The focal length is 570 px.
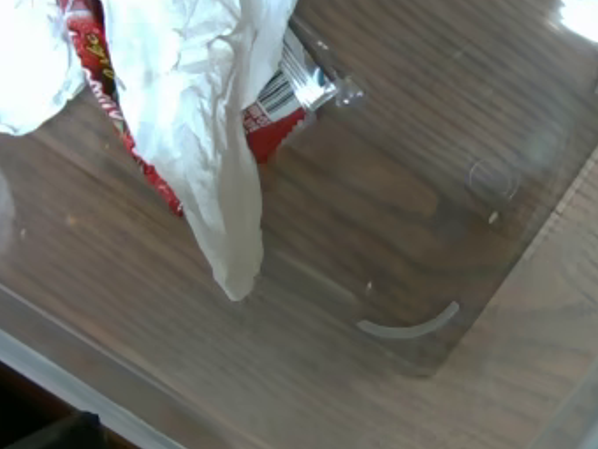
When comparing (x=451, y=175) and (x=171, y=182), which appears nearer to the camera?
(x=171, y=182)

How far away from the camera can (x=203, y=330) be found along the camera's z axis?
0.755 feet

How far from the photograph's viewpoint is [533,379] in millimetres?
206

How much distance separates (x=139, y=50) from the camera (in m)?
0.17

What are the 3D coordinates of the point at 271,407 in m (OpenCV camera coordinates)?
(-0.010, 0.073, 0.229)

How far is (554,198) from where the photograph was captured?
0.644 feet

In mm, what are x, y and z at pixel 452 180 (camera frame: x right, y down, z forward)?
(56, -16, 203)

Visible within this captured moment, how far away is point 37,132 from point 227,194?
0.342 ft

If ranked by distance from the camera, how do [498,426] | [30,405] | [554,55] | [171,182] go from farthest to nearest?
[30,405]
[498,426]
[554,55]
[171,182]

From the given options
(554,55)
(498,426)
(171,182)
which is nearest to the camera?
(171,182)

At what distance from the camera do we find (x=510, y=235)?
7.91 inches

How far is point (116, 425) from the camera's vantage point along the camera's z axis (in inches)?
9.60

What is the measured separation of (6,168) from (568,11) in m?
0.22

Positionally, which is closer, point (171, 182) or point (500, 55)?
point (171, 182)

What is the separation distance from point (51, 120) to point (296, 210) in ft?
0.32

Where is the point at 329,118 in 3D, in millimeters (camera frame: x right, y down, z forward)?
(12, -38, 209)

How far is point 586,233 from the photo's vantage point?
0.20 m

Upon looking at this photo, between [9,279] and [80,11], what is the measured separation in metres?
0.12

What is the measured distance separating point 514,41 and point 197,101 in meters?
0.11

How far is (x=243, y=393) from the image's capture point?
231 millimetres

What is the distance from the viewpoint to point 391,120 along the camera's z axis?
0.670ft

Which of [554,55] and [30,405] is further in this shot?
[30,405]

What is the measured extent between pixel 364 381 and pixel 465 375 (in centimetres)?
3.9
